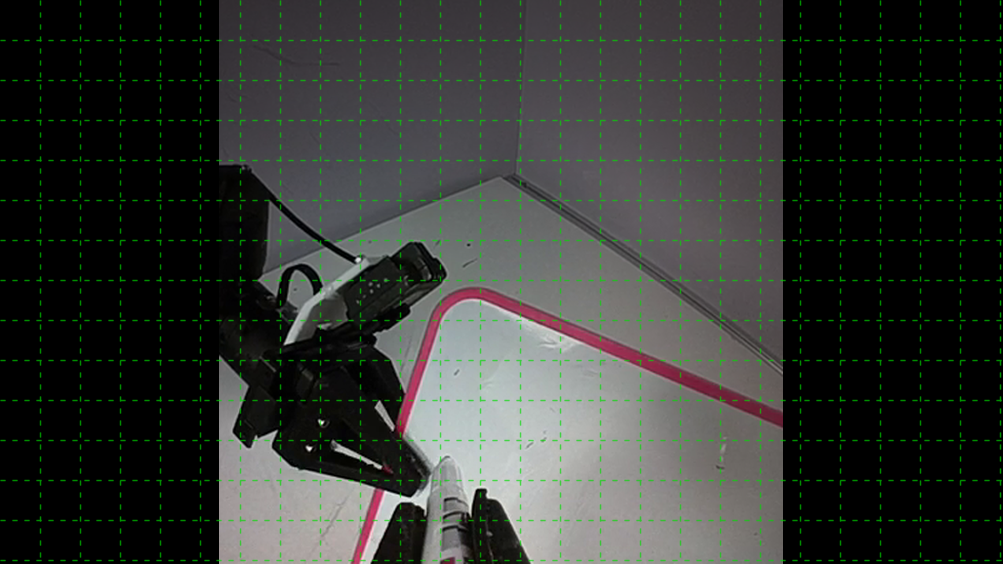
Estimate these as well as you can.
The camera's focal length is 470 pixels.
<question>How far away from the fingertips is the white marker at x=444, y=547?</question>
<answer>0.021 metres</answer>
